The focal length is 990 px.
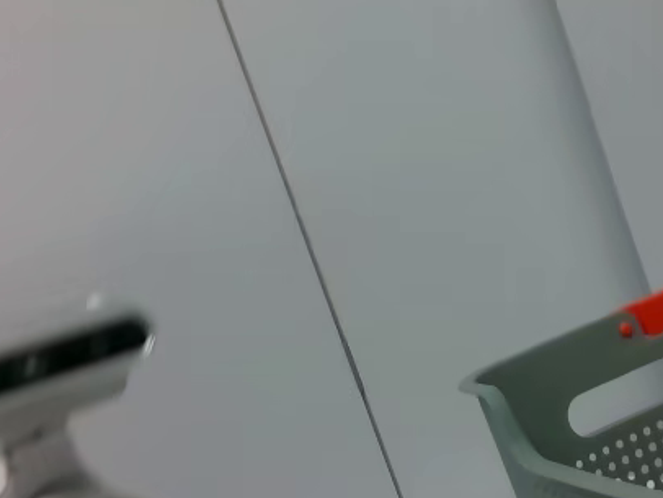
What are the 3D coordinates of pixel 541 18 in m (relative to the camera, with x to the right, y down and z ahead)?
(0.192, -0.211, 0.908)

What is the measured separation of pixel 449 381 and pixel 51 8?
1.473ft

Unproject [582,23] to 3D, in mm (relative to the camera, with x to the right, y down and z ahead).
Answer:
(220, -198, 867)

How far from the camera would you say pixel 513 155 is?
2.943ft

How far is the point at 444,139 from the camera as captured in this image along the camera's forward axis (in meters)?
0.883

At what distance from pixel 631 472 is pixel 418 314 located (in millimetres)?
316

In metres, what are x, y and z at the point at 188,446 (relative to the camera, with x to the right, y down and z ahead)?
(-0.117, 0.162, 0.818)

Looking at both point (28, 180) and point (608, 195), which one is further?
point (608, 195)

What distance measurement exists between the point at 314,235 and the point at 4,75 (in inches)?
10.66

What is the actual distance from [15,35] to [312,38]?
235 mm

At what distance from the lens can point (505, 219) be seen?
0.893 meters

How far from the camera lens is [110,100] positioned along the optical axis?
2.687 feet

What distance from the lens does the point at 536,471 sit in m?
0.455

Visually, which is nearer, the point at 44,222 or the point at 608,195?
the point at 44,222

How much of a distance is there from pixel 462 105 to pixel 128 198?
0.993 ft

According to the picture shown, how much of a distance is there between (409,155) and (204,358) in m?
0.250

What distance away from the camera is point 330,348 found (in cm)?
85.0

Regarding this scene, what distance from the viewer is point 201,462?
32.26 inches

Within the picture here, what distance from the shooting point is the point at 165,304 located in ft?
2.690

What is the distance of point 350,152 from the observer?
86.3 centimetres
